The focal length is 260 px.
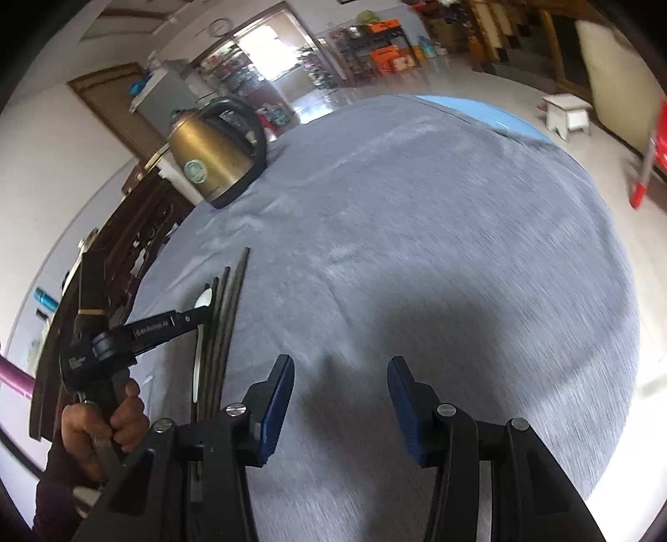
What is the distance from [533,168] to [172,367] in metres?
0.455

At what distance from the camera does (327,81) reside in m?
3.256

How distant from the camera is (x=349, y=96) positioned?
258.9 cm

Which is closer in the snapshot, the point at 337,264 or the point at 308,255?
the point at 337,264

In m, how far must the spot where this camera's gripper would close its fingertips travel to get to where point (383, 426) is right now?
0.048

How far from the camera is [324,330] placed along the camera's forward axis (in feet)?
0.617

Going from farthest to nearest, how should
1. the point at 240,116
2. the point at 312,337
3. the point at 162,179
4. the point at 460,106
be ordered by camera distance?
1. the point at 162,179
2. the point at 240,116
3. the point at 460,106
4. the point at 312,337

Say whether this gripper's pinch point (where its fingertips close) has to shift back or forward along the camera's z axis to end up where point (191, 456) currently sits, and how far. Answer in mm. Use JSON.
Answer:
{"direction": "back", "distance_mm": 65}

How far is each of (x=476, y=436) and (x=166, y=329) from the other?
0.735 feet

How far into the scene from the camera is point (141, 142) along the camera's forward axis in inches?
67.33

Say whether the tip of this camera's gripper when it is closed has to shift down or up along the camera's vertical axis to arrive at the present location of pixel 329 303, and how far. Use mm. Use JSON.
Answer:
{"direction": "up", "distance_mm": 29}

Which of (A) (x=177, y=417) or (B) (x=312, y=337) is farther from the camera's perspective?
(A) (x=177, y=417)

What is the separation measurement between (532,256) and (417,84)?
2999 millimetres

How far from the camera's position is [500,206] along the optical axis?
0.164m

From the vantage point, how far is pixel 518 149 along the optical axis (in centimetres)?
17.2

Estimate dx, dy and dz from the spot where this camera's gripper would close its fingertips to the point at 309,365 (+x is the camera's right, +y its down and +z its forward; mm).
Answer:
(-22, 15, 50)

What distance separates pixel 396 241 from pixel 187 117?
458mm

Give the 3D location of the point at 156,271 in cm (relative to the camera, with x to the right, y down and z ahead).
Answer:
(-46.0, -5.7, 53.0)

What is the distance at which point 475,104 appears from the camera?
10.23 inches

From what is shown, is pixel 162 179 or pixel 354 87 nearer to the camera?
pixel 162 179

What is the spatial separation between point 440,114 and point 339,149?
0.163 m

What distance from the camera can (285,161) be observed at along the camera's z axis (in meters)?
0.428

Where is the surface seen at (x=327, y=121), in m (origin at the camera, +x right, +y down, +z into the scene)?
(-0.022, -0.376, 0.467)

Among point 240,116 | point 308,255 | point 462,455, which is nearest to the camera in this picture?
point 462,455

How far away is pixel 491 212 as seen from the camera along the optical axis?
0.545 feet

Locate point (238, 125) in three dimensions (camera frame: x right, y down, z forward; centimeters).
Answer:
(-19.6, -33.3, 39.8)

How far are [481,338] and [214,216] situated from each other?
1.652 feet
